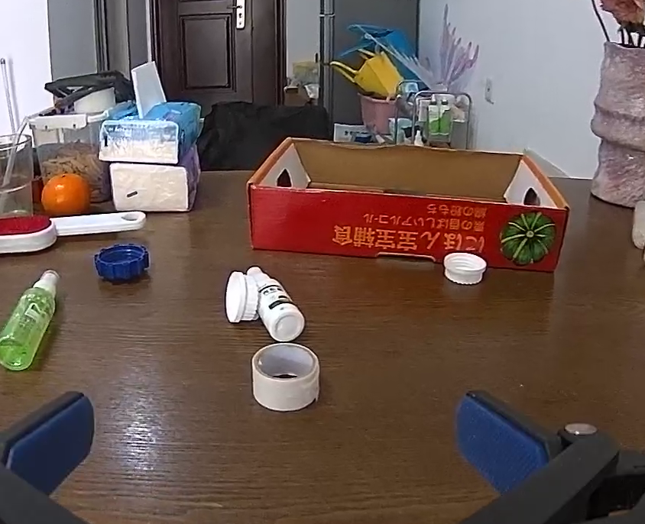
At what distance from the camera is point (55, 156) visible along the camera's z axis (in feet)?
2.32

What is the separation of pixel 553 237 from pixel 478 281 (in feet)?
0.32

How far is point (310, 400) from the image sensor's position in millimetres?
380

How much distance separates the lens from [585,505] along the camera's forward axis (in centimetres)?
7.9

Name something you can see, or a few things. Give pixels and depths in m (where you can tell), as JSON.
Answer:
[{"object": "vase", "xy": [633, 125], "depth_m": 0.733}, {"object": "small white bottle", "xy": [278, 311], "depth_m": 0.440}, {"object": "white tape roll", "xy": [286, 375]}, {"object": "white cap", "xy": [240, 297], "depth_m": 0.454}, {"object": "green spray bottle", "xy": [28, 320], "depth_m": 0.407}, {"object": "red cardboard box", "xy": [403, 236], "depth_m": 0.579}]

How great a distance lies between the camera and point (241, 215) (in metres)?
0.70

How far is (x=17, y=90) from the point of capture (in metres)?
2.63

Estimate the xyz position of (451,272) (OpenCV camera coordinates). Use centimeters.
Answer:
(12.6, 1.0, 55.0)

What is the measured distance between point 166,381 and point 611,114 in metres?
0.72

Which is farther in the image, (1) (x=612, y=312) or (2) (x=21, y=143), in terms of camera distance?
(2) (x=21, y=143)

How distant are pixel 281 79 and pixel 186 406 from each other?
15.924 ft

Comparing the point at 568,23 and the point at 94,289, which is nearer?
the point at 94,289

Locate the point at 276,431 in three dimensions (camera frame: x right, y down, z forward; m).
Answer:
(-0.029, 0.108, 0.354)

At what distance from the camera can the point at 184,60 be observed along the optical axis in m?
4.75

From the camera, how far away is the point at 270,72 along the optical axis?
487.2cm

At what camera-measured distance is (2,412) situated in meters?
0.34

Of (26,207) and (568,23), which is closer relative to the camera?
(26,207)

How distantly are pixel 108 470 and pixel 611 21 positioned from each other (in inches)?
56.32
